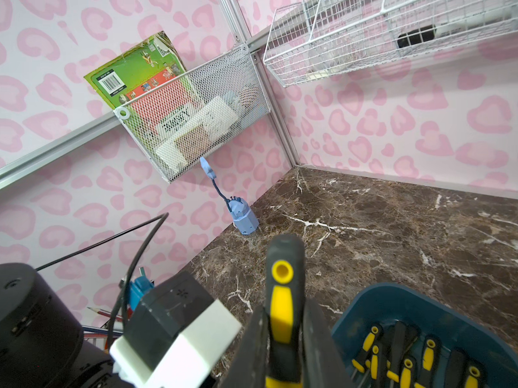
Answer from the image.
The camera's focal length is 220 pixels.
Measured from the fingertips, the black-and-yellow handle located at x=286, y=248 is 3.2cm away.
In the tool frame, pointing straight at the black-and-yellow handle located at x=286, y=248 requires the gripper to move up.
